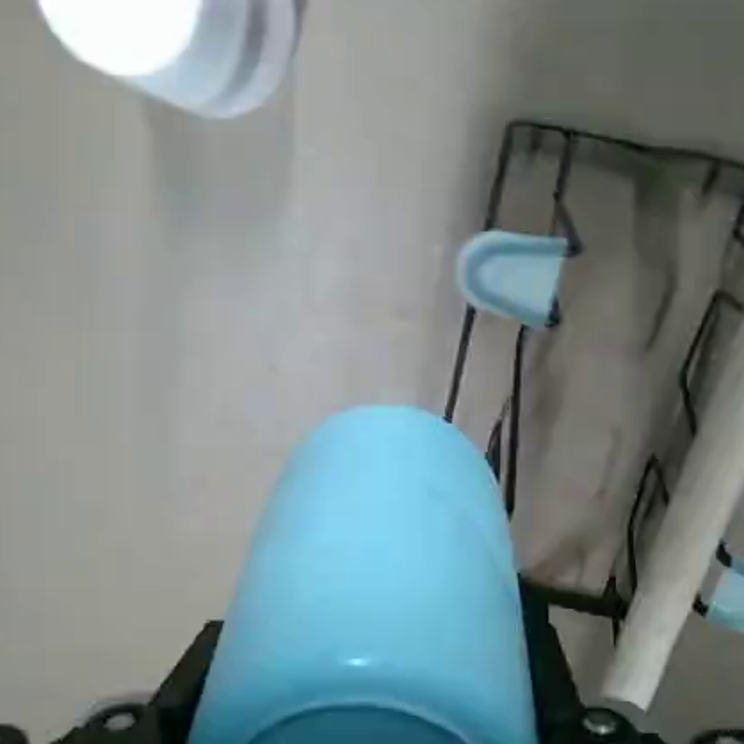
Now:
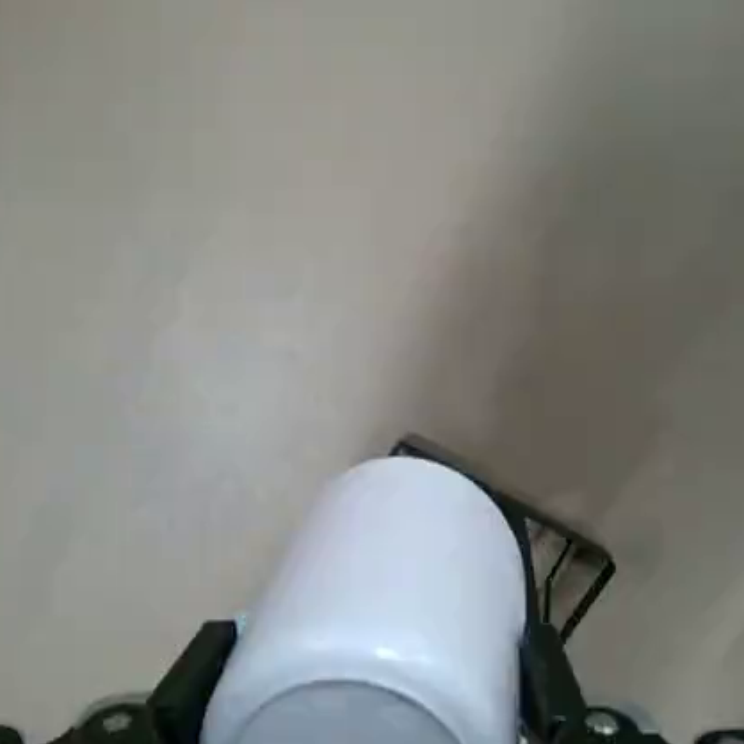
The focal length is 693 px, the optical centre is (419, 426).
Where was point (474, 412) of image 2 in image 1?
[592, 50]
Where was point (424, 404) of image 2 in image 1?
[528, 62]
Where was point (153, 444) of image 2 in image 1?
[232, 222]
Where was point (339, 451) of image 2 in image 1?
[441, 158]
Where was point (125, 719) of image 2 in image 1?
on the gripper
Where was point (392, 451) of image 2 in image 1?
[505, 135]
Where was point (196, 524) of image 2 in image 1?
[306, 302]
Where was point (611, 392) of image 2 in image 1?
out of view
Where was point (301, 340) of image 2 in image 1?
[361, 30]
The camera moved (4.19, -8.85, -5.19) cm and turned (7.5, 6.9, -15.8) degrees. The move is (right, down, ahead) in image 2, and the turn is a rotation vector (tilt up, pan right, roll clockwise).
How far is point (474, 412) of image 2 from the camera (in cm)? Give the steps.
Match in image 1: (592, 50)
Lens distortion: small
Corrected for the turn = (592, 50) rotated by (-7.5, -6.9, 15.8) degrees = (575, 212)
Parallax in y = 212 - 412 = -200 px
Pixels from centre = 212 - 426 = -214 px
Depth = (focal length · move down - pixels from centre · move ahead) / parallax = (693 · (-8.85) - (-214) · (-5.19)) / (-200) = (-6133.05 - 1110.66) / (-200) = -7243.71 / (-200) = 36.2 cm
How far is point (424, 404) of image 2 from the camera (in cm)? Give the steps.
Match in image 1: (528, 62)
Lens distortion: small
Corrected for the turn = (528, 62) rotated by (-7.5, -6.9, 15.8) degrees = (517, 204)
Parallax in y = 204 - 404 = -200 px
Pixels from centre = 204 - 426 = -222 px
Depth = (focal length · move down - pixels from centre · move ahead) / parallax = (693 · (-8.85) - (-222) · (-5.19)) / (-200) = (-6133.05 - 1152.18) / (-200) = -7285.23 / (-200) = 36.4 cm
